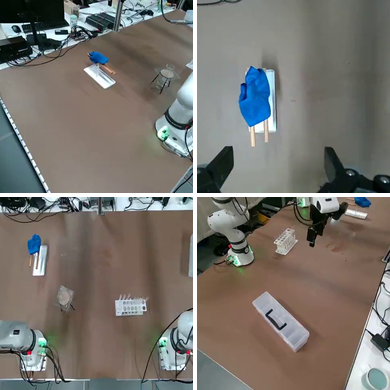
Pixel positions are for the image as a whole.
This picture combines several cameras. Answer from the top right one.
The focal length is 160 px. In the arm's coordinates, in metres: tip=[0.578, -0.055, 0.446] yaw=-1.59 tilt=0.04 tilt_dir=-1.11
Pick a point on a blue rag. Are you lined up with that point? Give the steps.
Blue rag: at (255, 101)
Where the gripper would land: (283, 99)
Offset right in the image ≈ -0.073 m
Offset up in the image ≈ 0.014 m
Image right, in the arm's axes = (cos(yaw), sin(yaw)) = (cos(-1.59), sin(-1.59)) = (-0.019, -1.000)
Image up, in the arm's axes = (-sin(yaw), cos(yaw)) = (1.000, -0.019)
Move = offset right × image right + offset up × image up = -0.073 × (-0.019, -1.000) + 0.014 × (1.000, -0.019) = (0.015, 0.073) m
New position = tip + move = (0.578, -0.055) + (0.015, 0.073) = (0.593, 0.018) m
Distance to move = √(0.015² + 0.073²) = 0.075 m
Lined up (within 0.02 m)? 0.075 ≥ 0.02, so no
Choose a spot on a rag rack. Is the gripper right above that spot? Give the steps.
Rag rack: at (266, 130)
Where the gripper would land: (283, 99)
Offset right in the image ≈ -0.062 m
Offset up in the image ≈ -0.106 m
Image right, in the arm's axes = (cos(yaw), sin(yaw)) = (cos(-1.59), sin(-1.59)) = (-0.019, -1.000)
Image up, in the arm's axes = (-sin(yaw), cos(yaw)) = (1.000, -0.019)
Move = offset right × image right + offset up × image up = -0.062 × (-0.019, -1.000) + (-0.106) × (1.000, -0.019) = (-0.105, 0.064) m
New position = tip + move = (0.578, -0.055) + (-0.105, 0.064) = (0.473, 0.009) m
Distance to move = √((-0.105)² + 0.064²) = 0.123 m
Lined up (within 0.02 m)? 0.123 ≥ 0.02, so no
